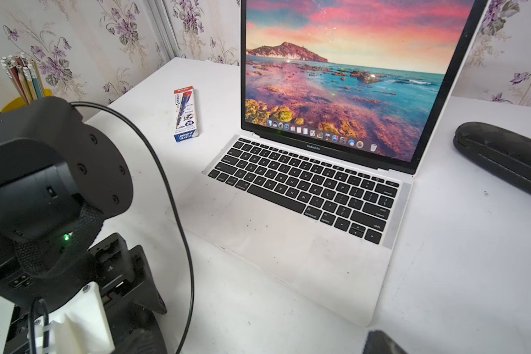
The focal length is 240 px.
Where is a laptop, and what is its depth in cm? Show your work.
Pixel: (299, 197)
Opposite edges: (241, 91), (421, 159)
Span in the image = sqrt((421 - 241)**2 + (159 - 91)**2) = 192 px
Physical span ~ 30.2 cm
Depth = focal length * physical span / span in the image = 240 * 30.2 / 192 = 37.8 cm
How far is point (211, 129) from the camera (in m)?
0.500
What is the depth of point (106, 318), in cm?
19.8
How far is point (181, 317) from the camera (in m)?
0.281
